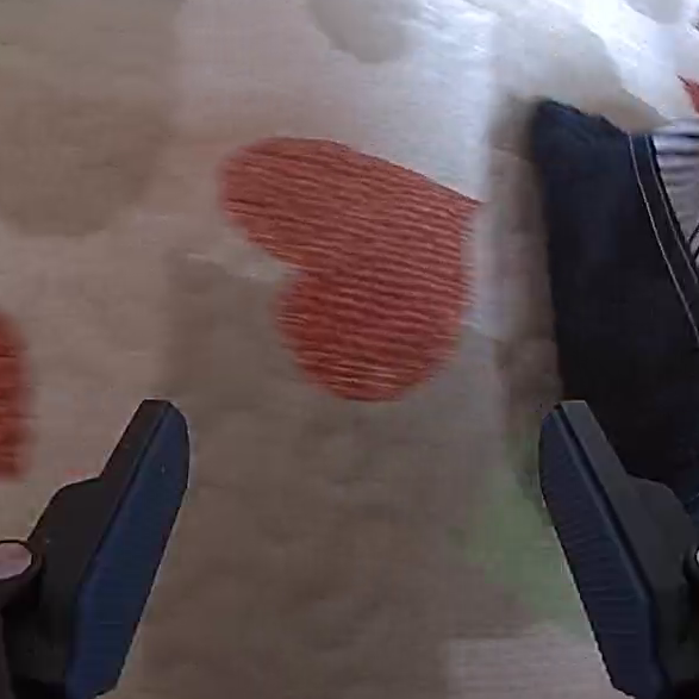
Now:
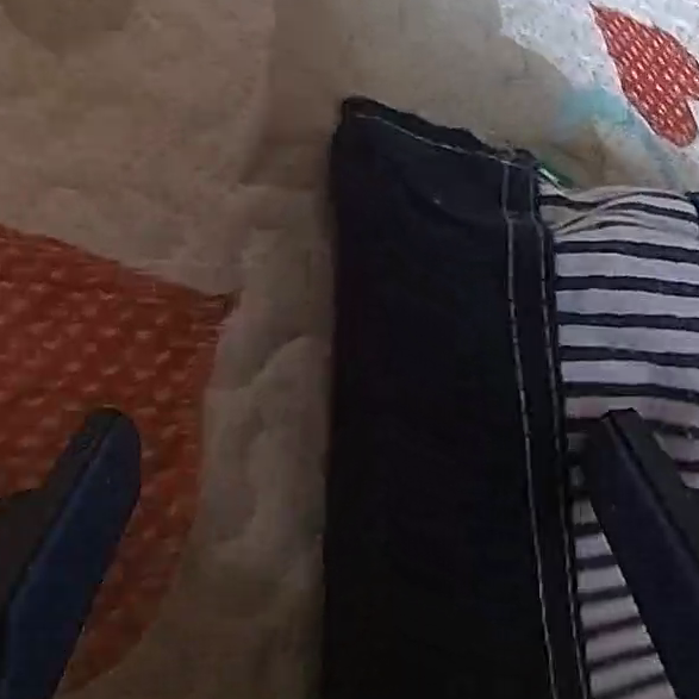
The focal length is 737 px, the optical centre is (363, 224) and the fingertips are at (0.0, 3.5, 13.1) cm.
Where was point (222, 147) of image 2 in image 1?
[467, 125]
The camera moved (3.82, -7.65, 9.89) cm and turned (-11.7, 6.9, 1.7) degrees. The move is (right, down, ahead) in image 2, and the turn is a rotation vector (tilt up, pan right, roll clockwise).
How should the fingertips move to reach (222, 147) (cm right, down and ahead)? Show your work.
Same point in image 1: (467, 125)
Lens distortion: small
Without the rotation = (467, 125) rotated by (11.7, -6.9, -1.7) degrees = (375, -35)
Parallax in y = -35 - 147 = -182 px
Pixels from centre = -35 - 224 = -259 px
Depth = (focal length * move down - pixels from centre * move ahead) / parallax = (737 * (-7.65) - (-259) * 9.89) / (-182) = (-5638.05 - (-2561.51)) / (-182) = -3076.54 / (-182) = 16.9 cm
Right of the camera = (x - centre x) * depth / focal length = (222 - 363) * 16.9 / 737 = -3.2 cm
Down from the camera = (y - centre y) * depth / focal length = (147 - 224) * 16.9 / 737 = -1.8 cm
Offset = (right, down, depth) - fingertips = (-3.2, -1.8, 16.9) - (0.0, 3.5, 13.1) = (-3.2, -5.3, 3.8) cm
Between the fingers? no
